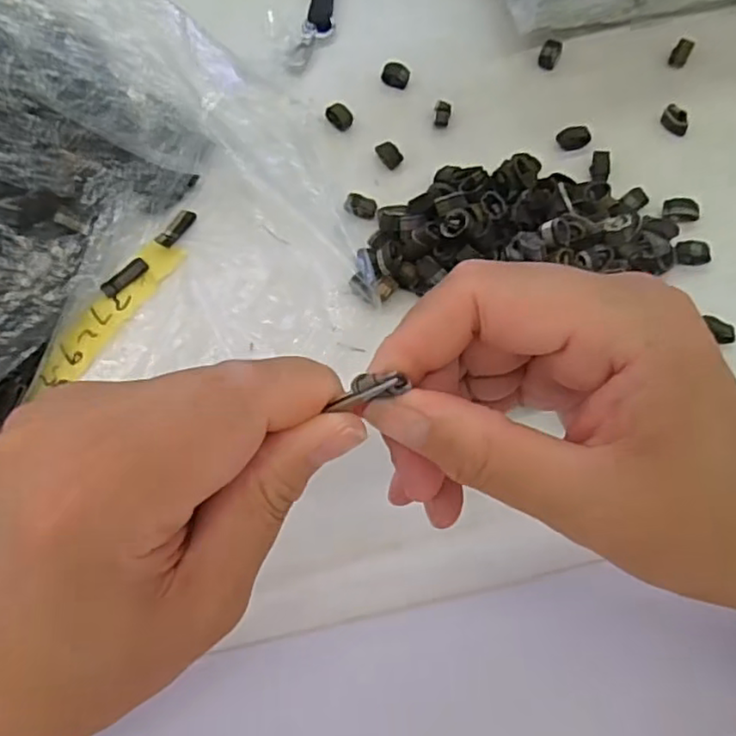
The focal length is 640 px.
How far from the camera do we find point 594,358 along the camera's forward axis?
17.3cm

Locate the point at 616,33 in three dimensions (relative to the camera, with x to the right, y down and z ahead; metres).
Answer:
(0.160, -0.215, 0.429)

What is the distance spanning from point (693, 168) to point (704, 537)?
286 millimetres

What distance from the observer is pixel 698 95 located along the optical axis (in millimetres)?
408

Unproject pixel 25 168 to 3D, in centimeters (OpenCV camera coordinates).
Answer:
(-17.4, -10.1, 32.4)

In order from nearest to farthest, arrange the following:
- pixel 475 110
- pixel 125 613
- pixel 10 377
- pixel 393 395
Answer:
1. pixel 125 613
2. pixel 393 395
3. pixel 10 377
4. pixel 475 110

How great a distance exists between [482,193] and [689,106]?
0.516 ft

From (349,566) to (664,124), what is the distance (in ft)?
1.045

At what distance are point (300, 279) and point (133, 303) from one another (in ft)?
0.314

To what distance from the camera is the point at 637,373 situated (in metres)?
0.169

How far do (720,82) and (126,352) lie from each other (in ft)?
1.281

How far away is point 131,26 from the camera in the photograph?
13.43 inches

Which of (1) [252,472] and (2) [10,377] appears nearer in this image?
(1) [252,472]

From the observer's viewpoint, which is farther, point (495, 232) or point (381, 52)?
point (381, 52)

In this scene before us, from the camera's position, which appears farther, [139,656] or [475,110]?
[475,110]

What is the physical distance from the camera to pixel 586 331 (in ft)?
0.556

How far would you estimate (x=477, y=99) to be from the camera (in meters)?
0.412

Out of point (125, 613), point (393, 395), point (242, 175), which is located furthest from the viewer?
point (242, 175)

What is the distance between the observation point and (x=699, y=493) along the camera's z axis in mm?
169

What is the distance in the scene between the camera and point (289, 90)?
16.16 inches

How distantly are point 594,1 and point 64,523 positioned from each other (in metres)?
0.425

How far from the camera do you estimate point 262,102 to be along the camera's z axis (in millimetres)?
399

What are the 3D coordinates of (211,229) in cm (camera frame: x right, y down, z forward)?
(-9.3, -8.2, 38.1)
